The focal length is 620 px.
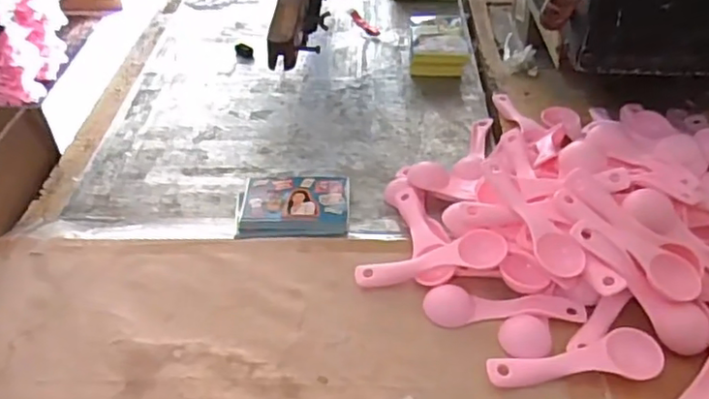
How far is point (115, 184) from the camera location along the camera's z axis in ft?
1.905

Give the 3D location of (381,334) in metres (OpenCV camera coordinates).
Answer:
(0.019, 0.095, 0.436)

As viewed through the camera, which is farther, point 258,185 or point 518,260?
point 258,185

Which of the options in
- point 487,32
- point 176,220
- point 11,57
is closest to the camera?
point 176,220

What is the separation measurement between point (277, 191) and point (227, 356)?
170 millimetres

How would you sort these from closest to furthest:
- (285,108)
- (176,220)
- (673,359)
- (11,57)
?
1. (673,359)
2. (176,220)
3. (285,108)
4. (11,57)

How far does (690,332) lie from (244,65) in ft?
1.810

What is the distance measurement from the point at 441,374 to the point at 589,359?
0.318 ft

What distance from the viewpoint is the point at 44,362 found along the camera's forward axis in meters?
0.424

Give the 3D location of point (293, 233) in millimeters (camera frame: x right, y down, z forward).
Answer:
(-51, 29, 519)

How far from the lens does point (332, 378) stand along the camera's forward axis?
0.411 metres

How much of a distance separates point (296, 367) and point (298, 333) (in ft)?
0.089

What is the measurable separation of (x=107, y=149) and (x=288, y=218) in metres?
0.227

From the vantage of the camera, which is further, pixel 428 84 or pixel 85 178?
pixel 428 84

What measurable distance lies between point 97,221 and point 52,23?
2.332m

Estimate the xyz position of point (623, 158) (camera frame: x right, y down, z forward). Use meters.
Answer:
(0.225, -0.034, 0.517)

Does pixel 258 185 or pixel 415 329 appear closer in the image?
pixel 415 329

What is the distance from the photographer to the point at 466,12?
87.2cm

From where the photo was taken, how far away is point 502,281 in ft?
1.488

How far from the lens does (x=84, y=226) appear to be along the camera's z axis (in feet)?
1.759

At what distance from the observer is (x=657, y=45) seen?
482mm

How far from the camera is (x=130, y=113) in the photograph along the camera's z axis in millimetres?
675

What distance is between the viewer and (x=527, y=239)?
0.456 meters
